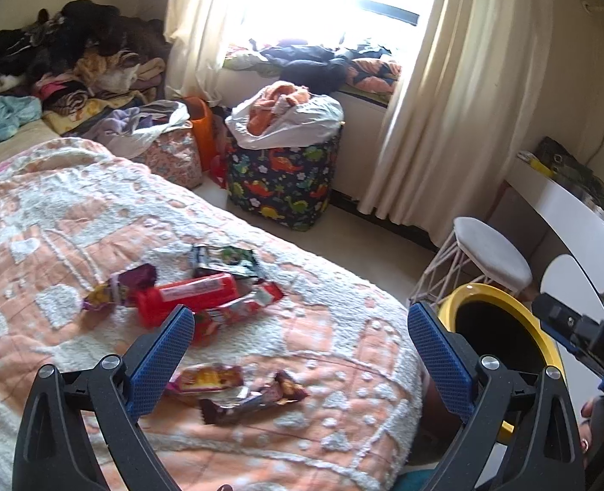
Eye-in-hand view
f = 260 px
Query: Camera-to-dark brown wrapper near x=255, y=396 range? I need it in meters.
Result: 0.17 m.
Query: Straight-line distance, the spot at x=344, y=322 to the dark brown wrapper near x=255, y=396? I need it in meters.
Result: 0.13 m.
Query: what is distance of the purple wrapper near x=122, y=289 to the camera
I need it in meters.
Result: 0.18 m.
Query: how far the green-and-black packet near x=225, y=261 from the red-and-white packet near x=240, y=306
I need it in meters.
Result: 0.06 m.
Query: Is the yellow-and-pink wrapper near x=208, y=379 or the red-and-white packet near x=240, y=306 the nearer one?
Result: The yellow-and-pink wrapper.
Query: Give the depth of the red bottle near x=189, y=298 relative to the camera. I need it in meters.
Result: 0.21 m.
